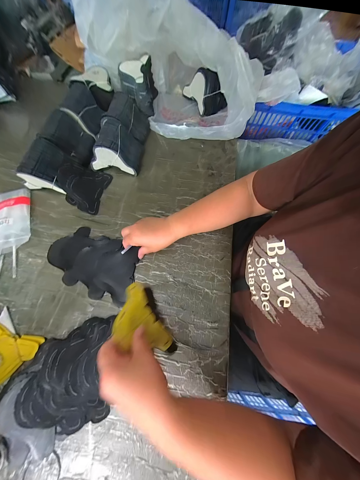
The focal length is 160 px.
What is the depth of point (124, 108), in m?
0.42
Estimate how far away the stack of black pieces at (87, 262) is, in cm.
37.3
